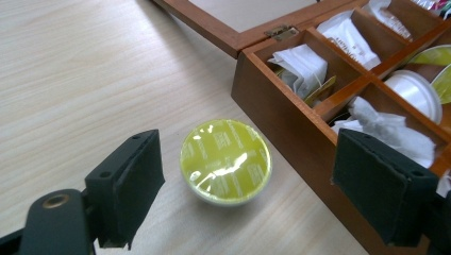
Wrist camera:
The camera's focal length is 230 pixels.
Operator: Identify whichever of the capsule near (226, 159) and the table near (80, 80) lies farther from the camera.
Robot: My answer is the table.
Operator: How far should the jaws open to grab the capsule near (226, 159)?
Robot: Best guess: 5 centimeters.
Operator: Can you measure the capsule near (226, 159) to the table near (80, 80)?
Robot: Around 15 centimeters, point to point.
